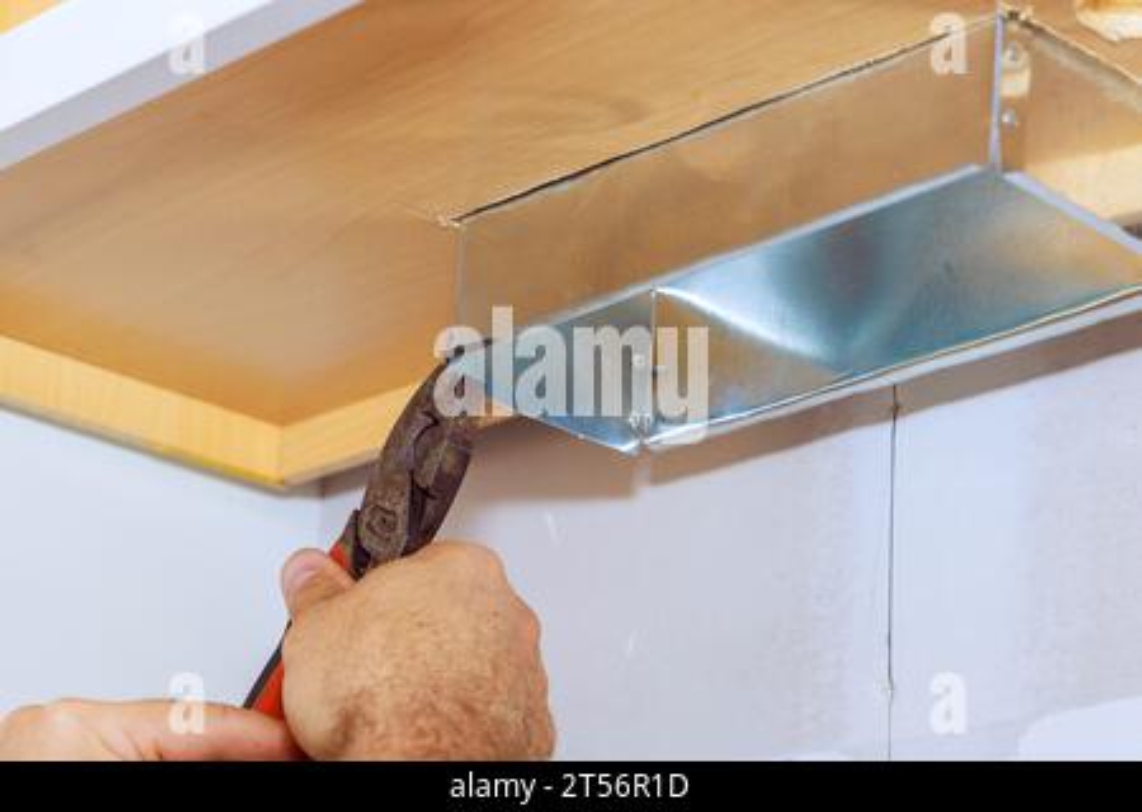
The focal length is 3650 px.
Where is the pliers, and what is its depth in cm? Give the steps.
Location: (397, 501)
Opposite edges: (262, 711), (465, 381)
Size in pixels = √((465 - 262)² + (711 - 381)²) = 387 px
Actual size ≈ 16.0 cm
Distance = focal length × actual size / size in pixels = 3650 × 16.0 / 387 = 150.9 cm
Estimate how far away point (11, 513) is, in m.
1.712
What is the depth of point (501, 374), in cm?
147.8
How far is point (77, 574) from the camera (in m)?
1.730
